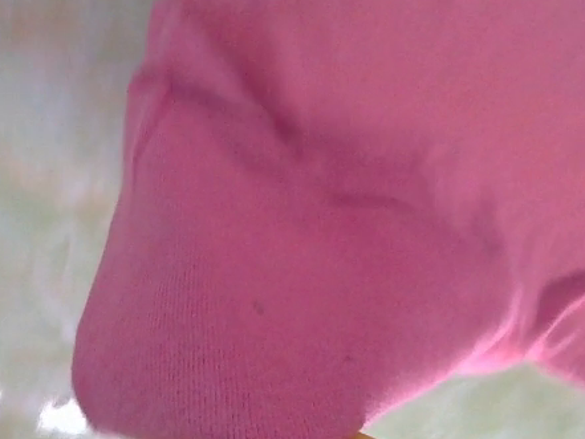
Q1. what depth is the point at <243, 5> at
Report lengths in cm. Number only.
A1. 23.0

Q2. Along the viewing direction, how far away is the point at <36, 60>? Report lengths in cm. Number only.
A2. 23.0

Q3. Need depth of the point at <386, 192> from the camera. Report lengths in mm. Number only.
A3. 248

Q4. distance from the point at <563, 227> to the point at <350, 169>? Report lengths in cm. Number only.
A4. 12.9

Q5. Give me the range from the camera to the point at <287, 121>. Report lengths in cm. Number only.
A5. 23.6

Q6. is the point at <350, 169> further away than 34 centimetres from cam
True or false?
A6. false

